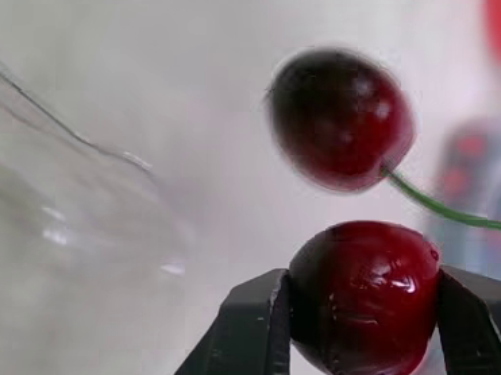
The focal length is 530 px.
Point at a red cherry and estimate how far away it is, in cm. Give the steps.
Pixel: (363, 275)
Endpoints: (292, 300), (435, 308)
Span in pixels = sqrt((435 - 292)^2 + (308 - 300)^2) = 143 px
Actual span ≈ 2.6 cm
Depth = focal length * actual span / span in pixels = 530 * 2.6 / 143 = 9.6 cm
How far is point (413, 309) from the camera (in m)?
0.092
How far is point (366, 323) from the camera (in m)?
0.090
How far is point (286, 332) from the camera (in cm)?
9.1
